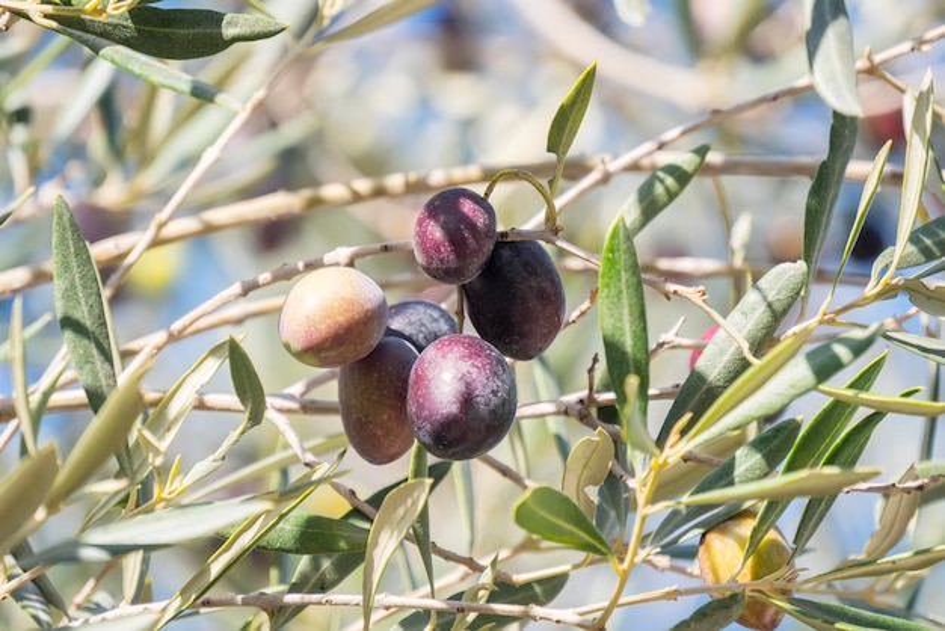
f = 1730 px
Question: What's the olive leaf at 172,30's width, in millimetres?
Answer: Measured across, the olive leaf at 172,30 comes to 9 millimetres.

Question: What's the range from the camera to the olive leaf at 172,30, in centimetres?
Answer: From the lens, the olive leaf at 172,30 is about 31.4 centimetres away.

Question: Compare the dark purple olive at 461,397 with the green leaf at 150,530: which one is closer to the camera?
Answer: Of the dark purple olive at 461,397 and the green leaf at 150,530, the lower depth value goes to the green leaf.

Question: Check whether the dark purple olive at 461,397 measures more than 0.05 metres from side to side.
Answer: no

